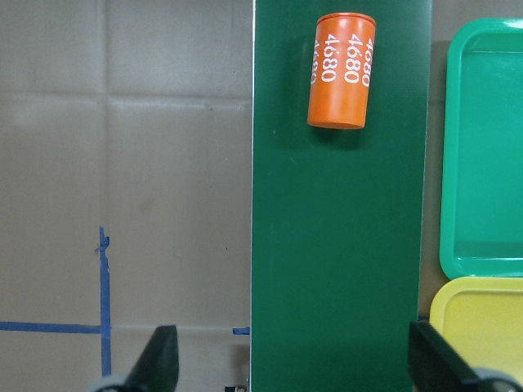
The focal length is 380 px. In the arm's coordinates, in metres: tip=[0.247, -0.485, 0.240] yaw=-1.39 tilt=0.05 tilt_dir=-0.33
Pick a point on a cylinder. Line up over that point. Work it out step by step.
Cylinder: pixel (344, 45)
Spot straight below the gripper: (273, 253)
Offset right in the image ≈ 0.053 m
Offset up in the image ≈ 0.162 m
Image right, in the arm's axes = (cos(yaw), sin(yaw)) = (cos(-1.39), sin(-1.39)) = (0.180, -0.984)
Image up, in the arm's axes = (-sin(yaw), cos(yaw)) = (0.984, 0.180)
Move = offset right × image right + offset up × image up = 0.053 × (0.180, -0.984) + 0.162 × (0.984, 0.180) = (0.169, -0.023) m
Goal = tip + move = (0.247, -0.485) + (0.169, -0.023) = (0.416, -0.508) m
Distance to move = √(0.169² + (-0.023)²) = 0.171 m
Lined up before moving (within 0.02 m)? 0.171 ≥ 0.02, so no
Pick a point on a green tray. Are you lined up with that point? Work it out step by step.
Green tray: pixel (482, 198)
Spot straight below the gripper: (273, 253)
Offset right in the image ≈ 0.225 m
Offset up in the image ≈ 0.040 m
Image right, in the arm's axes = (cos(yaw), sin(yaw)) = (cos(-1.39), sin(-1.39)) = (0.180, -0.984)
Image up, in the arm's axes = (-sin(yaw), cos(yaw)) = (0.984, 0.180)
Move = offset right × image right + offset up × image up = 0.225 × (0.180, -0.984) + 0.040 × (0.984, 0.180) = (0.080, -0.214) m
Goal = tip + move = (0.247, -0.485) + (0.080, -0.214) = (0.327, -0.699) m
Distance to move = √(0.080² + (-0.214)²) = 0.228 m
Lined up (within 0.02 m)? 0.228 ≥ 0.02, so no
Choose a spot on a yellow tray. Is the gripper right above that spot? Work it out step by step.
Yellow tray: pixel (476, 312)
Spot straight below the gripper: (273, 253)
Offset right in the image ≈ 0.223 m
Offset up in the image ≈ -0.086 m
Image right, in the arm's axes = (cos(yaw), sin(yaw)) = (cos(-1.39), sin(-1.39)) = (0.180, -0.984)
Image up, in the arm's axes = (-sin(yaw), cos(yaw)) = (0.984, 0.180)
Move = offset right × image right + offset up × image up = 0.223 × (0.180, -0.984) + (-0.086) × (0.984, 0.180) = (-0.044, -0.235) m
Goal = tip + move = (0.247, -0.485) + (-0.044, -0.235) = (0.203, -0.720) m
Distance to move = √((-0.044)² + (-0.235)²) = 0.239 m
Lined up (within 0.02 m)? 0.239 ≥ 0.02, so no
